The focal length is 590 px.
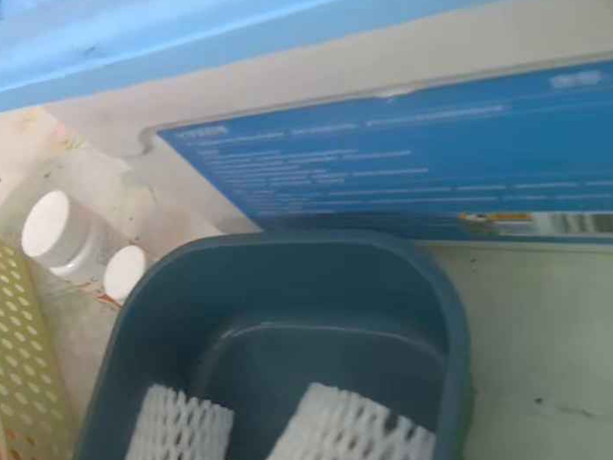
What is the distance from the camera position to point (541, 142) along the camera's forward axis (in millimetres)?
212

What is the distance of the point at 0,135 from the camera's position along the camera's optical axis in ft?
1.879

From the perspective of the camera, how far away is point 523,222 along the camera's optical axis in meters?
0.261

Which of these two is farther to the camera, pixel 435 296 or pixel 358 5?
pixel 435 296

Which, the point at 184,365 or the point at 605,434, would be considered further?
the point at 184,365

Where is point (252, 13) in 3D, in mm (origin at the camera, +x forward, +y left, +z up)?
(156, 15, 49)

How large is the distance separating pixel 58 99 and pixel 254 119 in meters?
0.074

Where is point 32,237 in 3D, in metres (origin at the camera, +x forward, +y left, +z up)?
(0.325, 0.162, -0.002)

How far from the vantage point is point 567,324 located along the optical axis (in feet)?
0.878

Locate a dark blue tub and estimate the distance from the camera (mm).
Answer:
[309, 295], 301 mm

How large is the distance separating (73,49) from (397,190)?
0.135 m

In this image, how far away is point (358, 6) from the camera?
0.146 metres

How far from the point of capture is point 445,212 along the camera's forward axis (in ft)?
0.871

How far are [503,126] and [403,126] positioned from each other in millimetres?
28

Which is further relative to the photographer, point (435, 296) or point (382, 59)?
point (435, 296)

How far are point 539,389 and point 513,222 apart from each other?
2.43 inches

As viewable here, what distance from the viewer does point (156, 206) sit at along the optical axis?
0.415 metres

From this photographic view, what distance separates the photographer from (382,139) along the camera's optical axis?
0.228 meters
